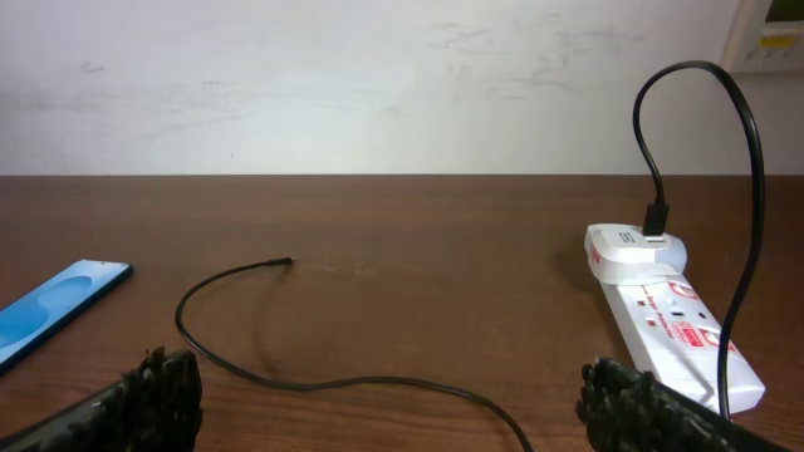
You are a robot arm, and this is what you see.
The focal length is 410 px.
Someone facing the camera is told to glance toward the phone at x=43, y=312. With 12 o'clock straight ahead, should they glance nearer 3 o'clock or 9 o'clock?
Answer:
3 o'clock
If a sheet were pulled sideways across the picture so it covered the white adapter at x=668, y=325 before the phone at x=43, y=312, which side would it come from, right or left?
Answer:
right
